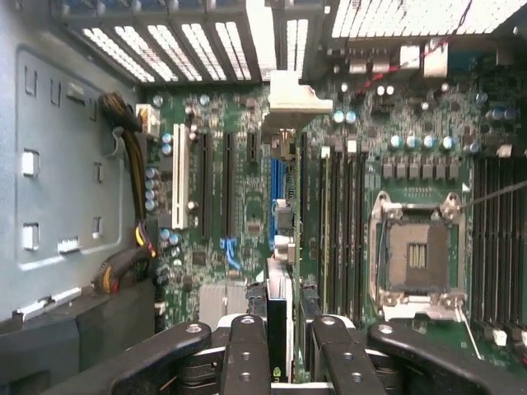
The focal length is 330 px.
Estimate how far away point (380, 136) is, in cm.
26.9
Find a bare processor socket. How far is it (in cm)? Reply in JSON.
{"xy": [416, 255], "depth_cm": 26.4}
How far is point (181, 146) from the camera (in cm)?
26.9
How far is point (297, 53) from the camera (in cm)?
22.0
